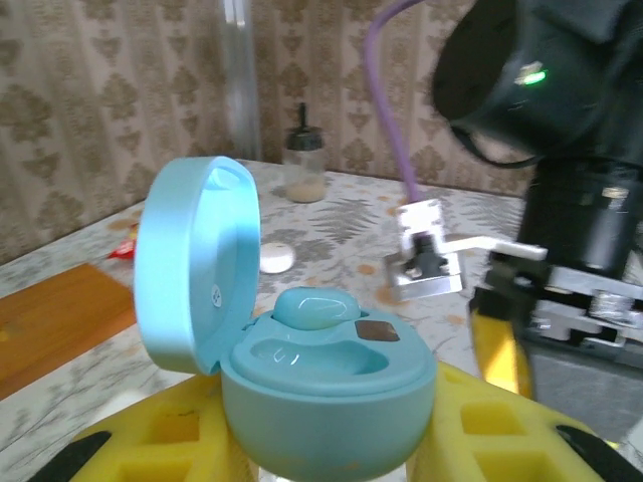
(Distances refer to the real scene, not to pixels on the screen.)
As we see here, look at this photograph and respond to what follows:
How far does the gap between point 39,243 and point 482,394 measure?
0.610m

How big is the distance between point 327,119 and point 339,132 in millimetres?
35

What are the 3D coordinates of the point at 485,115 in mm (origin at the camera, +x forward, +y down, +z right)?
(168, -54, 70)

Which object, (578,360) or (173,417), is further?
(578,360)

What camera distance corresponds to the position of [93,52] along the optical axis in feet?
1.772

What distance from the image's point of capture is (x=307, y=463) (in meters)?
0.057

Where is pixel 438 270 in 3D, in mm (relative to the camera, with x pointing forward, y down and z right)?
(202, 15, 59)

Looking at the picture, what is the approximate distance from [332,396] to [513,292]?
0.170m

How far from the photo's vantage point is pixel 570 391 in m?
0.172

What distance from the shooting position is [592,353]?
175 millimetres

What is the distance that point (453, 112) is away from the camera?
0.592 feet

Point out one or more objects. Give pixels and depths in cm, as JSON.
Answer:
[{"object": "case", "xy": [338, 406], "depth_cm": 5.4}, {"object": "earbud", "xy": [312, 307], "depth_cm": 8.7}]

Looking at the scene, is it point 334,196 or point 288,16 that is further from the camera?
point 288,16

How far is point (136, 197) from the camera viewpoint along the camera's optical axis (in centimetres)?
65.1

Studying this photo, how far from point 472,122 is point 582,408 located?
0.447ft

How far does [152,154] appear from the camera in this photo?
664 mm

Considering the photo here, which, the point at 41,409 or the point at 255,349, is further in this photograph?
the point at 41,409

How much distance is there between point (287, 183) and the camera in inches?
24.84
